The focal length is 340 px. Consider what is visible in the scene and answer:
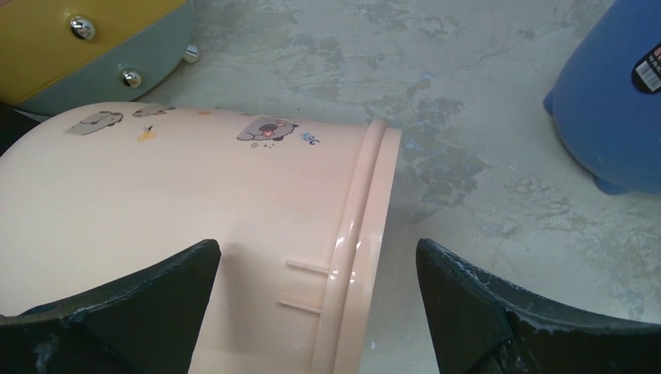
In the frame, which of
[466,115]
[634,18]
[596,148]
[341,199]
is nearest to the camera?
[341,199]

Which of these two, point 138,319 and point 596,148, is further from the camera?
point 596,148

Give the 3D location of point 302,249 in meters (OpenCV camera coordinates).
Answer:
(-0.014, 0.025, 0.141)

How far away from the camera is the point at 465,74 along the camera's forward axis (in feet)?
1.461

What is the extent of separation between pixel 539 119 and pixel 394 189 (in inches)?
8.22

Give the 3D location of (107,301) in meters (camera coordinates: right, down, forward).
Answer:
(-0.053, 0.026, 0.078)

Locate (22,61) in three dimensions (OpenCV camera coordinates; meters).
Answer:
(-0.290, -0.120, 0.309)

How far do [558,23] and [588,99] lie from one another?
20.3 centimetres

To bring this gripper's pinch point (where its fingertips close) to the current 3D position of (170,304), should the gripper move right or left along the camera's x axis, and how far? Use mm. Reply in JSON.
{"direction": "left", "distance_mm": 43}

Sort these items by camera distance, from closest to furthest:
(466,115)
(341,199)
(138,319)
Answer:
(138,319), (341,199), (466,115)

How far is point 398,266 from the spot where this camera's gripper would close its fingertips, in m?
0.247

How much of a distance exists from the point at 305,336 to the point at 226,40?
0.456m

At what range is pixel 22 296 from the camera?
0.498ft

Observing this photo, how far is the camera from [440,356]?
4.60 inches

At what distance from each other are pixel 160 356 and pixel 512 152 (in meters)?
0.424

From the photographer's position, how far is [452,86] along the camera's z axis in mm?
441

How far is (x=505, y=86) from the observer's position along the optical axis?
43.8 centimetres

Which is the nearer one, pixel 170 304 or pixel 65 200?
pixel 170 304

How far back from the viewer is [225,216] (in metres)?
0.149

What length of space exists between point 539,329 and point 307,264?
9.2 centimetres

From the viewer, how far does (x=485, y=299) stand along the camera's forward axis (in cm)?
8.3

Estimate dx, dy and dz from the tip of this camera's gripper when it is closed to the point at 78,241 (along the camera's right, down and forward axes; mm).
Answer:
(-112, 0, 5)

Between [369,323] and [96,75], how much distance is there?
401 mm

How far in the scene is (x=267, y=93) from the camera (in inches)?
17.59

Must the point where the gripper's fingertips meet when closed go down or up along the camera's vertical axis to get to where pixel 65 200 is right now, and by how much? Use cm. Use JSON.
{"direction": "up", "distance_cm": 1.9}

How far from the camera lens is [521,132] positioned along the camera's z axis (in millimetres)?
418
